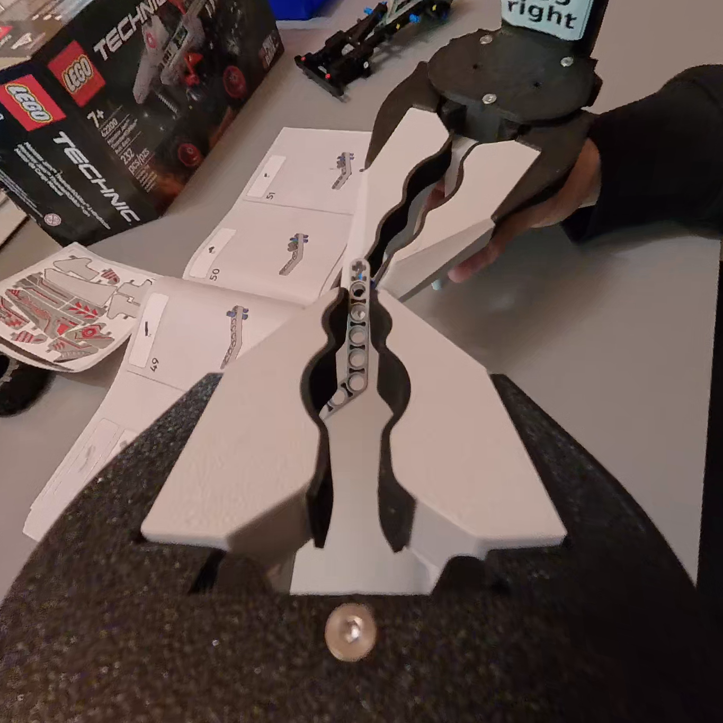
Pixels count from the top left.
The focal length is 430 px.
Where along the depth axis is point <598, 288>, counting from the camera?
26.6 cm
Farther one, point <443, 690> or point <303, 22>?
point <303, 22>
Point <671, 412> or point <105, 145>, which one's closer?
point <671, 412>
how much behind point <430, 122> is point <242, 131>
22.5 cm
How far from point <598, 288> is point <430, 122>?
15.3 cm
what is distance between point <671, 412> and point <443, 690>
23.6 cm
